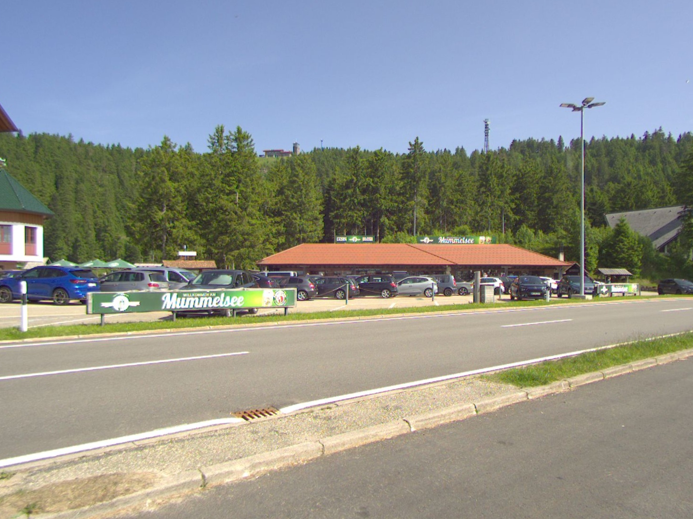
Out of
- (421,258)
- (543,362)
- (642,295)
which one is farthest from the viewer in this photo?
(421,258)

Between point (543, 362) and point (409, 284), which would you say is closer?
point (543, 362)

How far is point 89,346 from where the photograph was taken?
831 cm

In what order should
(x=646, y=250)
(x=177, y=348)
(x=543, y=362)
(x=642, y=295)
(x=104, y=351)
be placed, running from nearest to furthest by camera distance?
(x=543, y=362) < (x=104, y=351) < (x=177, y=348) < (x=642, y=295) < (x=646, y=250)

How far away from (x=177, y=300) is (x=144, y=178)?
2098 inches

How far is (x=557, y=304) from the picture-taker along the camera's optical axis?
2100 centimetres

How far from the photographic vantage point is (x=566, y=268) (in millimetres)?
64060

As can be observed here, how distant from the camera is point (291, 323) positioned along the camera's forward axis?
12.7 meters

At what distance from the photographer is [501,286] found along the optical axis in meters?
38.9

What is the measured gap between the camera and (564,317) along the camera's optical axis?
1496 cm

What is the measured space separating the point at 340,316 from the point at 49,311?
31.9 feet

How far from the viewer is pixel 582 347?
909 centimetres

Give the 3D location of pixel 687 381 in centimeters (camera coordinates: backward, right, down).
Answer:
(-654, 471, 163)

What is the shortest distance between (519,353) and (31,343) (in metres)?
9.00

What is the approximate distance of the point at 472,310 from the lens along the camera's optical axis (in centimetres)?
1718

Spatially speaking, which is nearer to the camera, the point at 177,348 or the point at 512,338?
the point at 177,348

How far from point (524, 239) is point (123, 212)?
195ft

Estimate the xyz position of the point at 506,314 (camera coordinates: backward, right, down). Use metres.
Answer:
(-15.51, 5.28, 1.77)

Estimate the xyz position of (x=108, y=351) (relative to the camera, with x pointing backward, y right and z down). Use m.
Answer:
(-7.96, -4.12, 1.54)

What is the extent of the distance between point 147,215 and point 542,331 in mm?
58841

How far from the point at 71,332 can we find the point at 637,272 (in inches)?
2926

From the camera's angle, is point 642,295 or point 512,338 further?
point 642,295

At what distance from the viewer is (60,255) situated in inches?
1848
